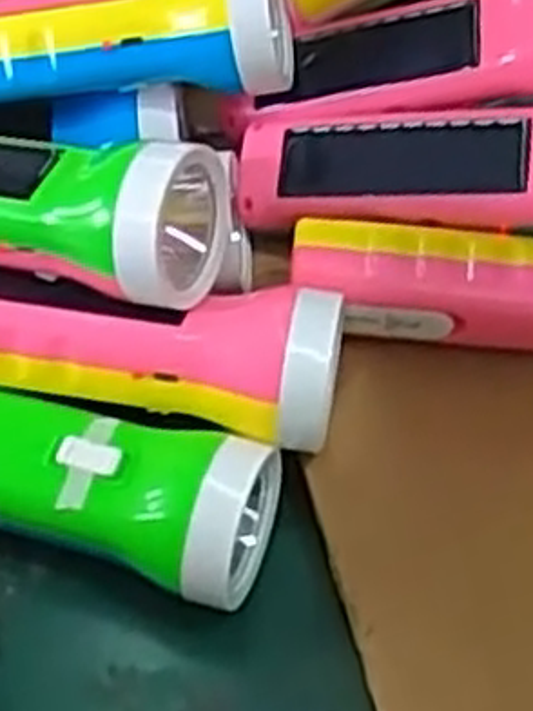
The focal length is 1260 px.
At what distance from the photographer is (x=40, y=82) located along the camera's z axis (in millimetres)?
463

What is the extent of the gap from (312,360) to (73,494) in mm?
86

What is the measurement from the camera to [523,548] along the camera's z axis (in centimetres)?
41.2

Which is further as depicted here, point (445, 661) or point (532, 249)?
point (532, 249)

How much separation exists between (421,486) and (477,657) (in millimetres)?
58

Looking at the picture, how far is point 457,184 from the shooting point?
436 mm

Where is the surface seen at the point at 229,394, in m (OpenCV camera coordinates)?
(-0.012, 0.012, 0.402)

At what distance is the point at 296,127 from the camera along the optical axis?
468mm

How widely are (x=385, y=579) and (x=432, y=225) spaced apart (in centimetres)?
12.2

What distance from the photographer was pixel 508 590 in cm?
40.6

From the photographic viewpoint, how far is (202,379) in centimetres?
40.9

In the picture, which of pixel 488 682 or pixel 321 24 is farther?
pixel 321 24

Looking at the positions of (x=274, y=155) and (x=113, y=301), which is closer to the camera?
(x=113, y=301)

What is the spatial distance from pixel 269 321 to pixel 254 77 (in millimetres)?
102

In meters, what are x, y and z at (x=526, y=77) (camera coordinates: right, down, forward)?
(0.091, -0.098, 0.435)

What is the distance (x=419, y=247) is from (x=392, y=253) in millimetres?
10

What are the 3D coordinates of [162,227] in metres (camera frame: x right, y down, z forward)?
(-0.033, -0.041, 0.403)

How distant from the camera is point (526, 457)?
428 mm

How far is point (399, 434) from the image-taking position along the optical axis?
0.43 metres

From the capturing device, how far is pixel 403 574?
16.12 inches

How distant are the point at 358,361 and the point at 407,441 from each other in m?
0.03
